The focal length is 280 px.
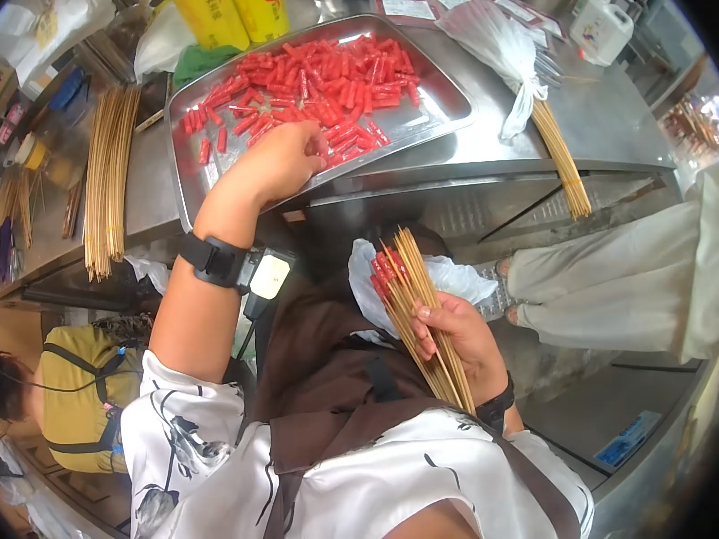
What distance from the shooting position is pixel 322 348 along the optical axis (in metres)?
0.41

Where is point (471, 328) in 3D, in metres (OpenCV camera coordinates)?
(0.124, 0.065, 0.283)

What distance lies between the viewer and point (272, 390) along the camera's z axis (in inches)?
15.25

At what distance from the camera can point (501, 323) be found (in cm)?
106.5

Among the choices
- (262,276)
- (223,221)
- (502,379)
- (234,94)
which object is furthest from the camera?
(234,94)

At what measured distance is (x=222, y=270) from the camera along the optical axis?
0.20 m

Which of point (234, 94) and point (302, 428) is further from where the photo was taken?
point (234, 94)

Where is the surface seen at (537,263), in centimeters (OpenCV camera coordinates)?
(68.4, -1.7, 90.2)

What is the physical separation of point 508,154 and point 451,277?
8.03 inches

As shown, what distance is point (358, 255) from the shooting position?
0.46m

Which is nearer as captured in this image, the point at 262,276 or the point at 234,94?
the point at 262,276

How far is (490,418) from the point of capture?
0.26 m

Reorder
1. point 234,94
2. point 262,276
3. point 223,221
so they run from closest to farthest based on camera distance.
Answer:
1. point 223,221
2. point 262,276
3. point 234,94

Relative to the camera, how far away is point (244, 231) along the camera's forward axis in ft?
0.69

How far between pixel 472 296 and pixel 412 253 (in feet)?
0.56

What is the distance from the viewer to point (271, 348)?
0.43 m

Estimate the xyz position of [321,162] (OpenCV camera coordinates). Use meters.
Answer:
(-0.042, -0.120, 0.291)

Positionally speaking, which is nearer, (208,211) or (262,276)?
(208,211)

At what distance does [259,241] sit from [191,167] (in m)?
0.25

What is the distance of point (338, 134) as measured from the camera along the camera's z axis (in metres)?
0.31

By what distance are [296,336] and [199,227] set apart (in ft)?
0.89

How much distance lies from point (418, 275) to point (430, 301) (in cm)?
3.3

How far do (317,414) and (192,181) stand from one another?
0.32 metres
